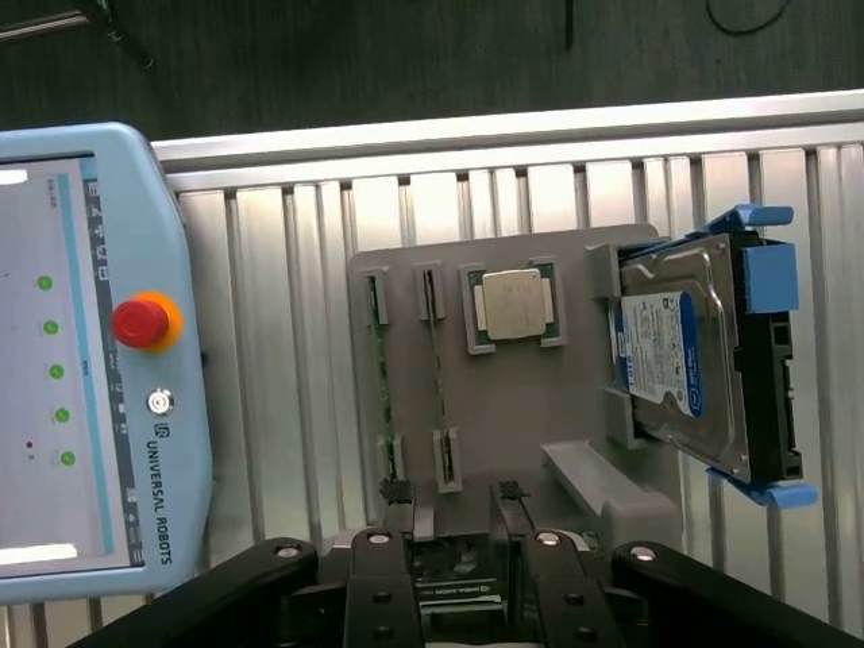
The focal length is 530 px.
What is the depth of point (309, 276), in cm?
36.4
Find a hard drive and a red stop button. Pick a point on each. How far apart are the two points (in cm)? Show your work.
Hard drive: at (699, 331), depth ≈ 23.4 cm
Red stop button: at (139, 320), depth ≈ 30.5 cm
Difference across the image ≈ 28.8 cm
Depth difference = 30.5 − 23.4 = 7.1 cm
Distance = √(difference across the image² + depth difference²) = √(28.8² + 7.1²) = 29.7 cm
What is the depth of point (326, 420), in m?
0.365
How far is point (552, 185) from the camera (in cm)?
36.2
